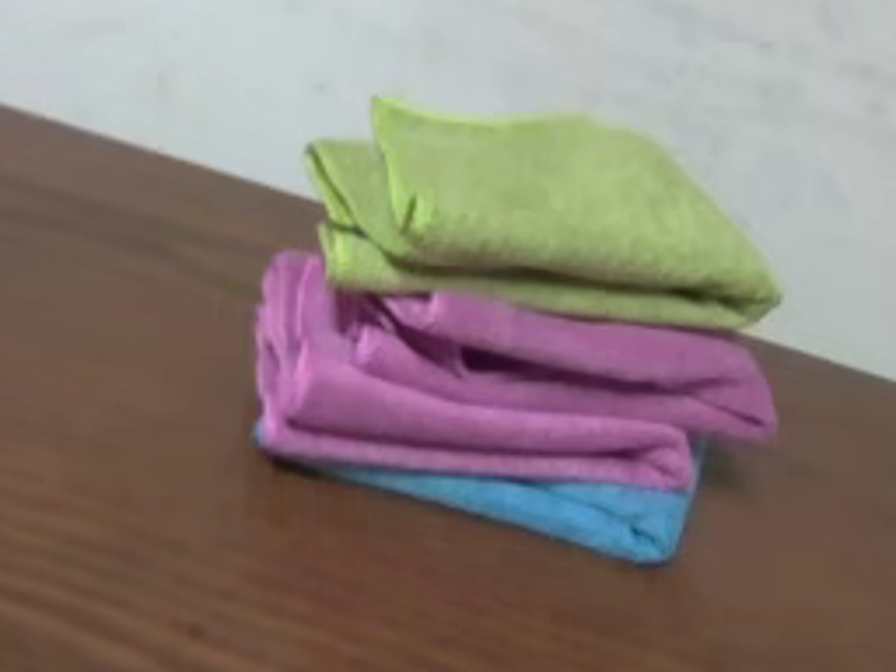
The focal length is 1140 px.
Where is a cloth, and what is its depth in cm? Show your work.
Location: (540, 208)
Edges: (319, 191), (741, 231)
Apparent size = √((741 − 319)² + (231 − 191)²) = 424 px
Real size ≈ 15.1 cm
Distance = focal length × real size ÷ apparent size = 1140 × 15.1 ÷ 424 = 40.6 cm
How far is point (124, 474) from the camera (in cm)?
37.4
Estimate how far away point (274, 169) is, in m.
0.626
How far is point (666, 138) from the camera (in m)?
0.606
